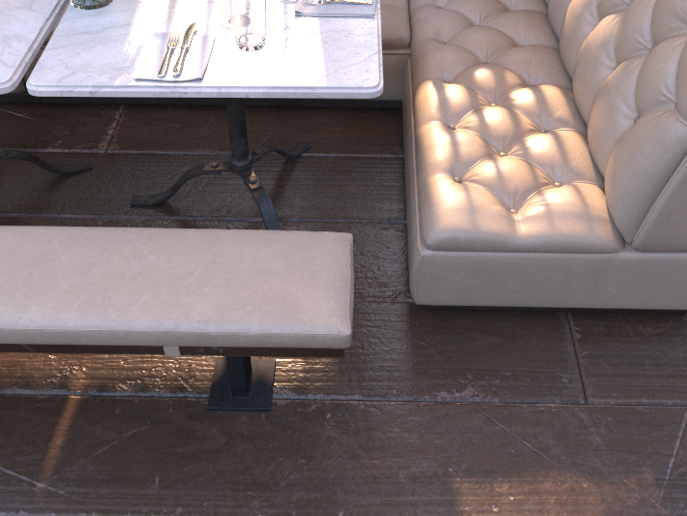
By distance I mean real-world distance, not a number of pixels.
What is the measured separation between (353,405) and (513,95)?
3.45 ft

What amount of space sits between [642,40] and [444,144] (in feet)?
1.88

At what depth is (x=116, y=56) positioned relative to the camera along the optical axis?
196cm

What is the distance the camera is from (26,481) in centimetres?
195

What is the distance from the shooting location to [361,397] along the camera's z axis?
2.10 m

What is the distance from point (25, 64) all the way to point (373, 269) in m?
1.05

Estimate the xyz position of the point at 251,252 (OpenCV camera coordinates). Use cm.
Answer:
(-20, -1, 189)

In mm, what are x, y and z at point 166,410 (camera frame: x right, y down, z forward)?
(-419, 361, 2078)

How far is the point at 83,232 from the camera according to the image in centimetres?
194

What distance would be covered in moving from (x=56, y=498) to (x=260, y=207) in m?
0.93

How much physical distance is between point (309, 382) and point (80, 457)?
0.55 meters

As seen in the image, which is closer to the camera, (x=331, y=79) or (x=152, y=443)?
(x=331, y=79)

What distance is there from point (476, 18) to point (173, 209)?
3.96ft

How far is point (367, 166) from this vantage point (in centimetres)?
275

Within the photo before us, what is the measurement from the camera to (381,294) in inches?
92.3

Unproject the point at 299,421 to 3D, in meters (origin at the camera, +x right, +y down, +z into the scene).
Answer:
(-0.10, 0.38, 2.05)

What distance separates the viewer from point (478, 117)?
240cm

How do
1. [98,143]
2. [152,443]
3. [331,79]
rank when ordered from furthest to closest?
[98,143]
[152,443]
[331,79]

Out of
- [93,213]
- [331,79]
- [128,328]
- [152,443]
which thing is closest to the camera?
[128,328]

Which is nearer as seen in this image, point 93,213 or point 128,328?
point 128,328

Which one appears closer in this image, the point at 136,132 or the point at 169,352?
the point at 169,352

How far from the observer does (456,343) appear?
7.28 feet

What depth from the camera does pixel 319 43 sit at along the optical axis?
2007mm
